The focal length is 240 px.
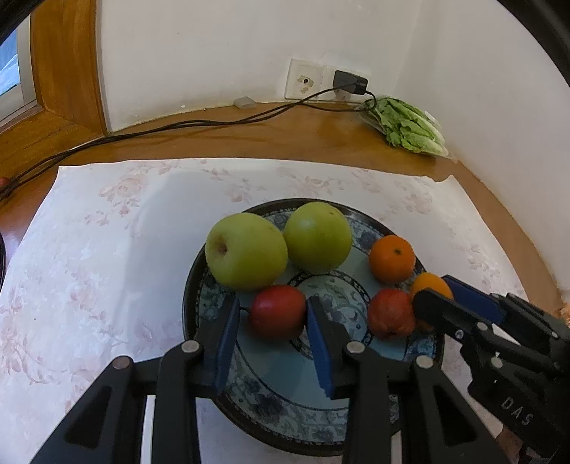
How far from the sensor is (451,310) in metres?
0.099

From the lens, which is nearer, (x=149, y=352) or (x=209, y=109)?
(x=149, y=352)

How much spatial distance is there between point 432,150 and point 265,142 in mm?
342

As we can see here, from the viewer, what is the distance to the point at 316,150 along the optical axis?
1.002 feet

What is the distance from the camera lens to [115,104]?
23.8 cm

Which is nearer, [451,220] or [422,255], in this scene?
[422,255]

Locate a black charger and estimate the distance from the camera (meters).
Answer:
[350, 82], 0.404 meters

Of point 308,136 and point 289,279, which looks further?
point 308,136

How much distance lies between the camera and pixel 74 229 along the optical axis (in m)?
0.139

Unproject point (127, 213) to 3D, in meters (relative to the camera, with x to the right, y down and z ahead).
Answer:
(-0.131, -0.017, 0.163)

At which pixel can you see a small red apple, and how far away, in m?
(278, 312), 0.105 m

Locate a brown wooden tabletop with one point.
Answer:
(299, 137)

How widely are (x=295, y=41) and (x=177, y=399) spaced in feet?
1.645

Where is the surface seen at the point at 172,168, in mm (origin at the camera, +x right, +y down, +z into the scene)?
(-116, -67, 218)

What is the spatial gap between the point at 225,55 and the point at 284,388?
1.403ft

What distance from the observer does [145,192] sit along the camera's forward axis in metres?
0.185

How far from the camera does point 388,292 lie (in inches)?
5.21

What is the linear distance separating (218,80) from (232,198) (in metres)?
0.262

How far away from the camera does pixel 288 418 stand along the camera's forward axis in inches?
3.55

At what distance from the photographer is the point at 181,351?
70 millimetres

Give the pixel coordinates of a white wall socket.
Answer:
(305, 80)
